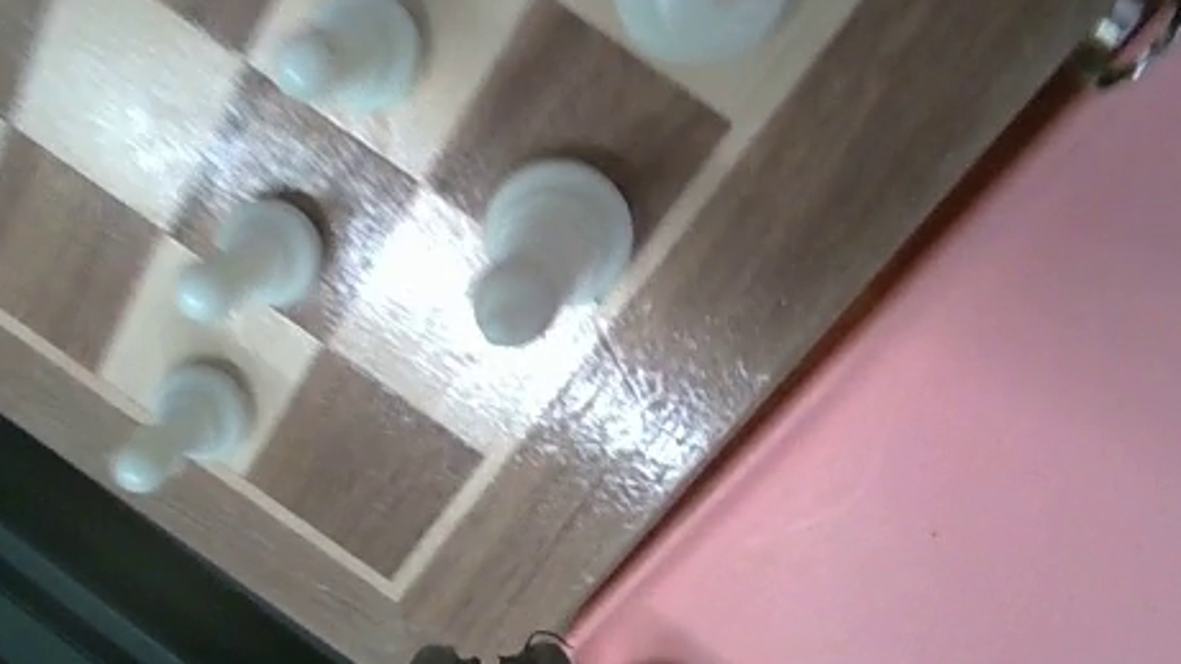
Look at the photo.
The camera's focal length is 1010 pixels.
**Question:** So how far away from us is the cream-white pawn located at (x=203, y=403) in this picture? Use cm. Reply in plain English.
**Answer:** Along the camera's viewing axis, the cream-white pawn located at (x=203, y=403) is 15.6 centimetres out.

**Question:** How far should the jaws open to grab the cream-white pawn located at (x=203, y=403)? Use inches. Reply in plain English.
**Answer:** The cream-white pawn located at (x=203, y=403) measures 0.5 inches across.

